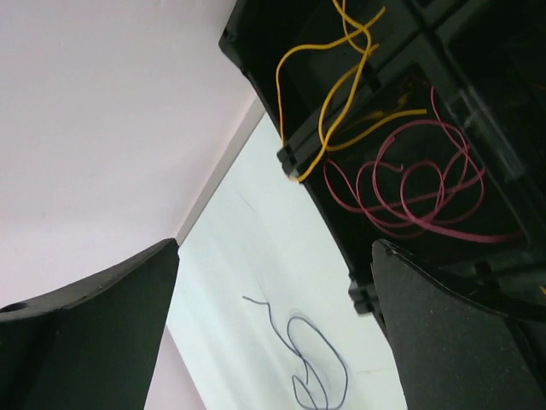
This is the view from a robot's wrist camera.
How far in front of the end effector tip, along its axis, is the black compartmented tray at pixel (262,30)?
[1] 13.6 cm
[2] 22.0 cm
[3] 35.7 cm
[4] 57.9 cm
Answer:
[2] 22.0 cm
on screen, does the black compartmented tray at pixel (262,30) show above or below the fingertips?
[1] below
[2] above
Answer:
[2] above
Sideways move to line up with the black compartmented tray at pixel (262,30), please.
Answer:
1.1 cm left
